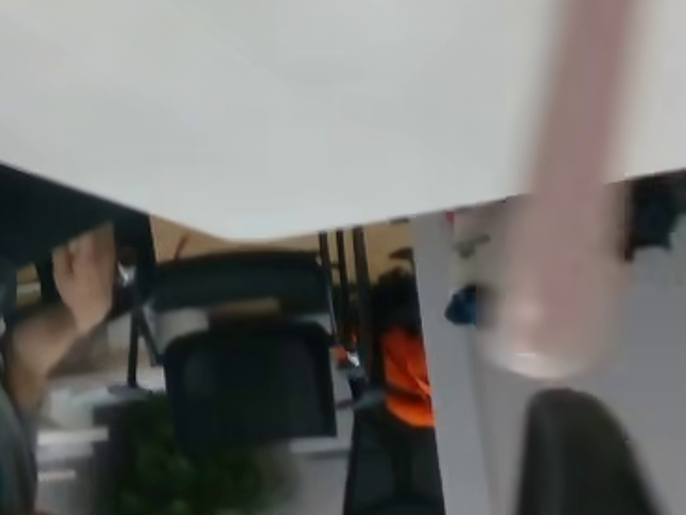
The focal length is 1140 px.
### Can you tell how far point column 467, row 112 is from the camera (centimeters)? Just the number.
47.8

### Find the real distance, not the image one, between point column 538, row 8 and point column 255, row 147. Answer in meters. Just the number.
0.168

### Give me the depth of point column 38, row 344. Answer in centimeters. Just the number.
162.2

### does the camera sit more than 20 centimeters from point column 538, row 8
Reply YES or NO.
YES.

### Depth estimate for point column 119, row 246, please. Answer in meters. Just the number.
1.482

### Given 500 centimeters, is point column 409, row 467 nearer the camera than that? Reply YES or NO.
YES.

